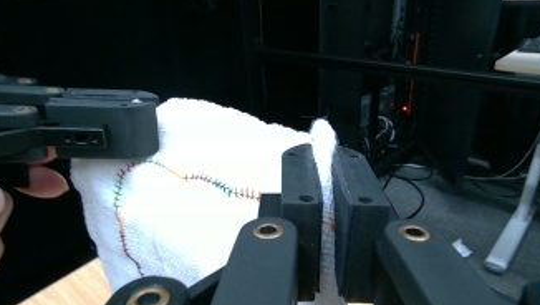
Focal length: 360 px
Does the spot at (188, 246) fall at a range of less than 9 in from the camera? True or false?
true
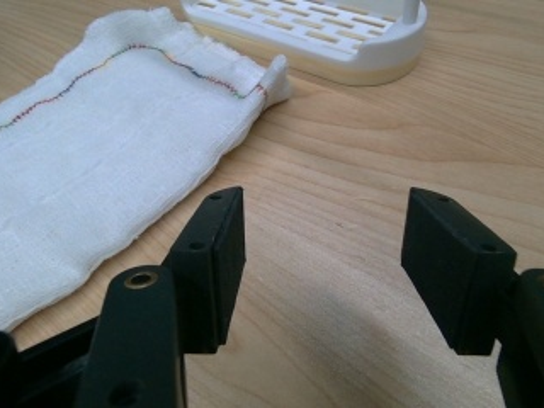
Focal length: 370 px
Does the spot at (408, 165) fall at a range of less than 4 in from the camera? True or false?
false
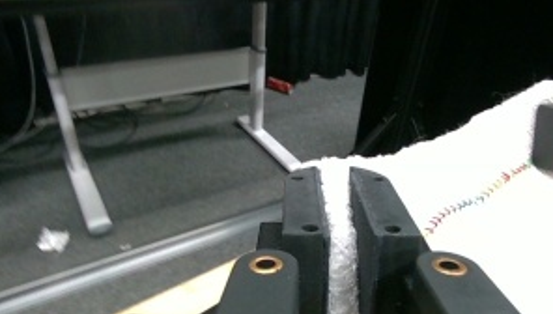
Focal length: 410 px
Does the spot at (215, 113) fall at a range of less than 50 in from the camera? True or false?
false
